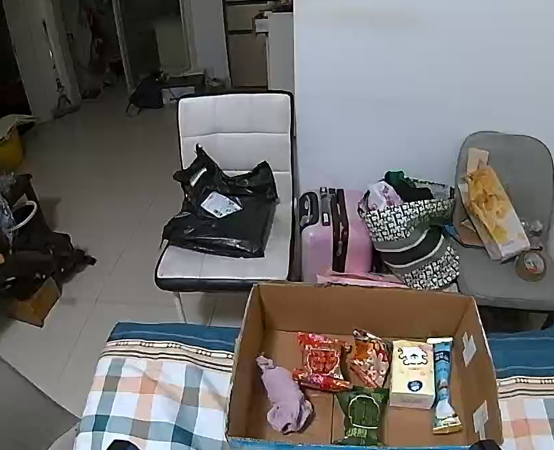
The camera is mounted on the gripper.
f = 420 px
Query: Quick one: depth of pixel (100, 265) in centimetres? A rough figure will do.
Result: 197 centimeters
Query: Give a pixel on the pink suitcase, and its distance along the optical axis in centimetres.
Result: (336, 234), 127 centimeters
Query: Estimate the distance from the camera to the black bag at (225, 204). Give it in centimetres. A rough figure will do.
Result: 137 centimeters
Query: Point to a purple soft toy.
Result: (285, 399)
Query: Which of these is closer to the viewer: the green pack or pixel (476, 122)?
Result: The green pack
